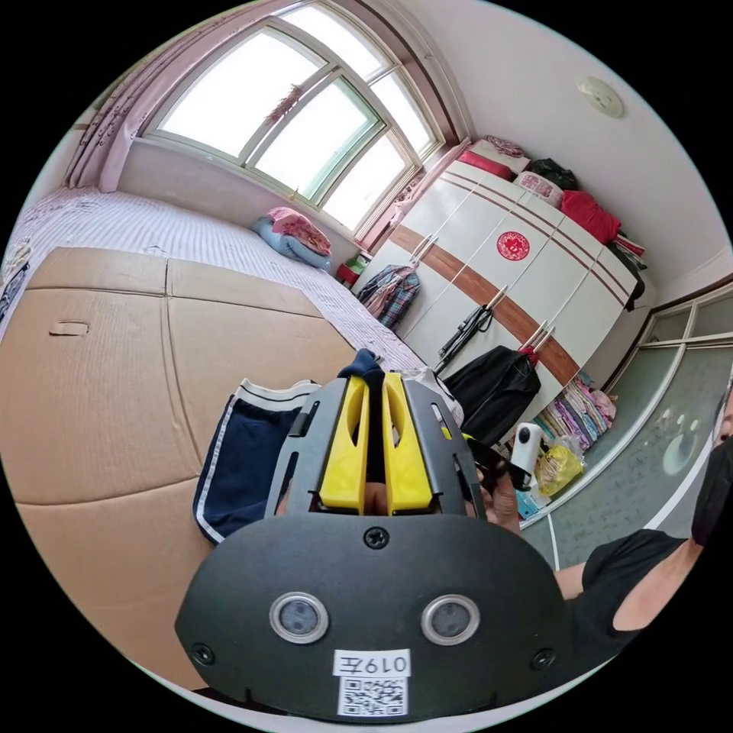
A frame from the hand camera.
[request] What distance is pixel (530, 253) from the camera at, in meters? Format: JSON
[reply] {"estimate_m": 1.7}
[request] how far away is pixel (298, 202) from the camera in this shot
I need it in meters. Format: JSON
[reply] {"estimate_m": 1.9}
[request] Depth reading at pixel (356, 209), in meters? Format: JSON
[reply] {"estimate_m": 2.7}
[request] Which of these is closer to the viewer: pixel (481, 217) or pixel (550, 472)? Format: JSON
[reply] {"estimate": "pixel (550, 472)"}
